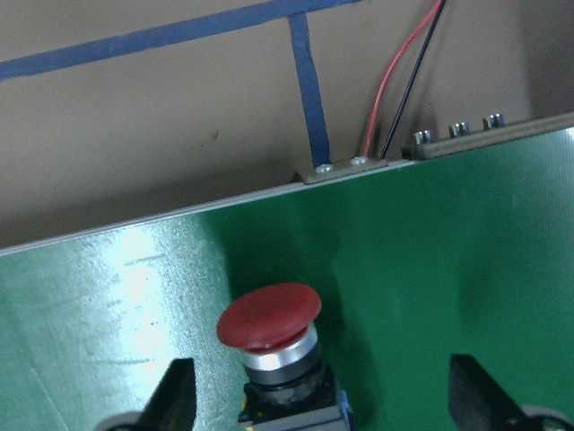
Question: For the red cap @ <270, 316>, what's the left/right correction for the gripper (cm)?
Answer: For the red cap @ <270, 316>: 1.8 centimeters left.

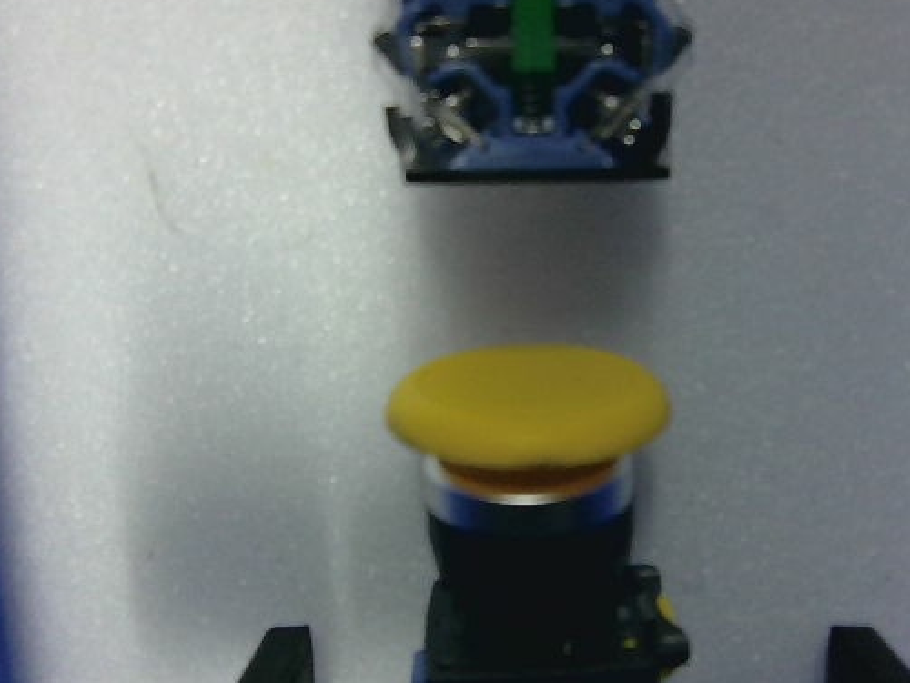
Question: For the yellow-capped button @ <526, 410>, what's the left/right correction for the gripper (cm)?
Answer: For the yellow-capped button @ <526, 410>: 1.0 centimeters left.

